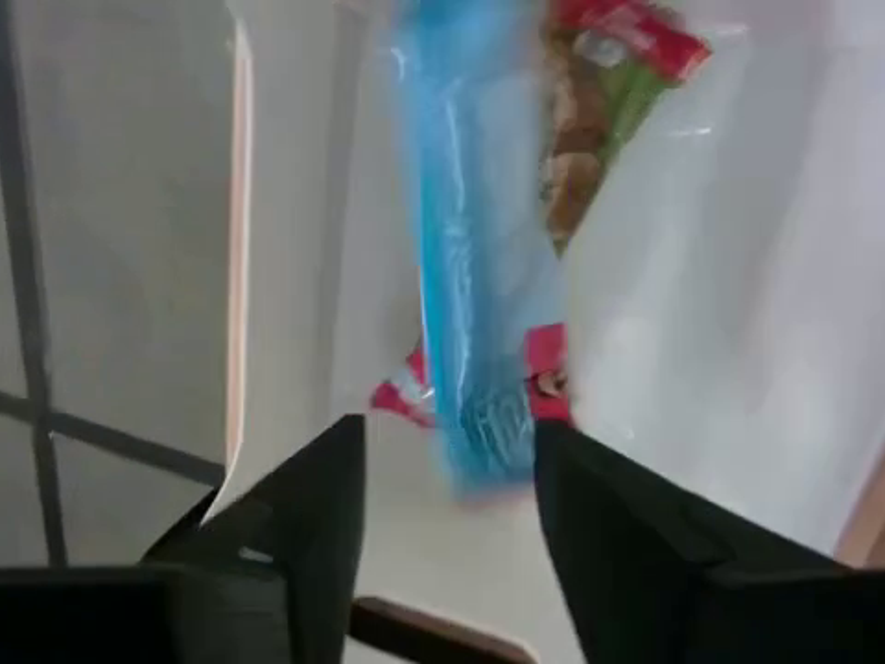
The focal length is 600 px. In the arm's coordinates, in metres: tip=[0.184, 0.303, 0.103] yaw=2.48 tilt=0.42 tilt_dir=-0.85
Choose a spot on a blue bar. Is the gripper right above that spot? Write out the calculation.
Blue bar: pixel (461, 277)
Where the gripper would land: (504, 376)
Offset right in the picture ≈ -0.010 m
Offset up in the picture ≈ 0.024 m
Picture right, in the arm's axes = (cos(yaw), sin(yaw)) = (cos(2.48), sin(2.48)) = (-0.789, 0.614)
Picture up, in the arm's axes = (-sin(yaw), cos(yaw)) = (-0.614, -0.789)
Move = offset right × picture right + offset up × picture up = -0.010 × (-0.789, 0.614) + 0.024 × (-0.614, -0.789) = (-0.007, -0.025) m
New position = tip + move = (0.184, 0.303) + (-0.007, -0.025) = (0.177, 0.278) m
Length of the move = √((-0.007)² + (-0.025)²) = 0.026 m
Lined up (within 0.02 m)? 0.026 ≥ 0.02, so no
